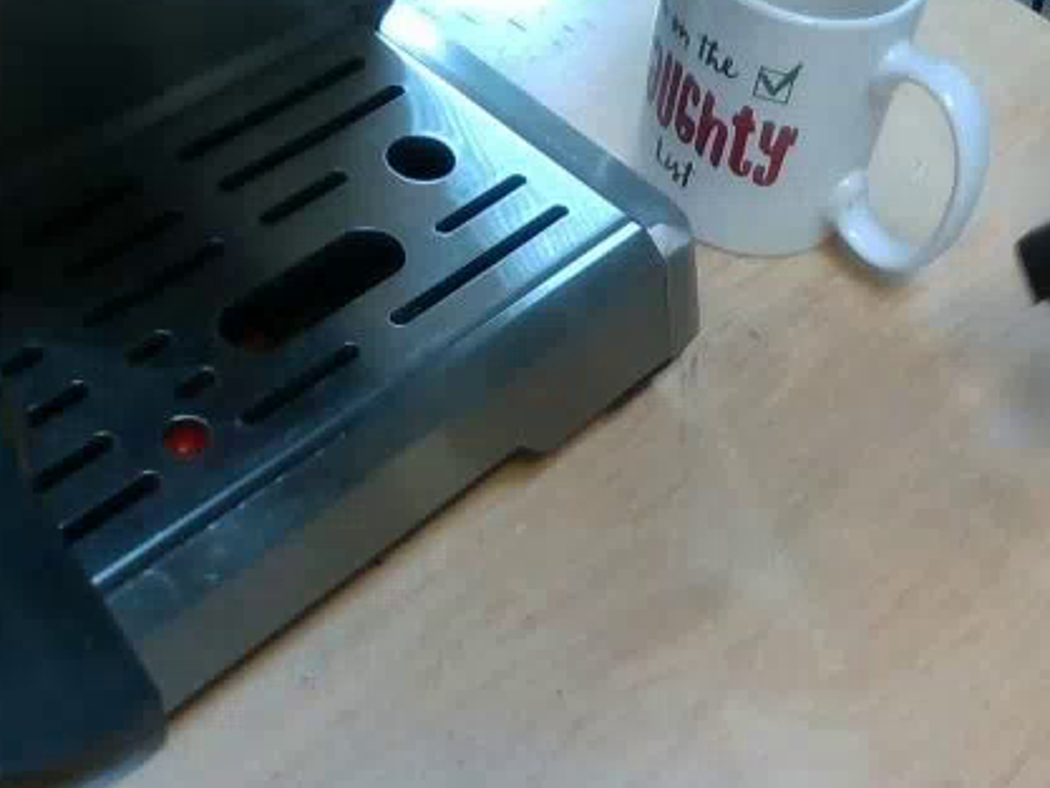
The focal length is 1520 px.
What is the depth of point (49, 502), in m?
0.34
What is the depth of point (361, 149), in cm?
42.4
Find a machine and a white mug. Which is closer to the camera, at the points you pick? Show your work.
Machine: pixel (11, 630), depth ≈ 17.0 cm
White mug: pixel (779, 89), depth ≈ 45.6 cm
Depths: 17.0 < 45.6
Closer: machine
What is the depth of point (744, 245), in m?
0.51
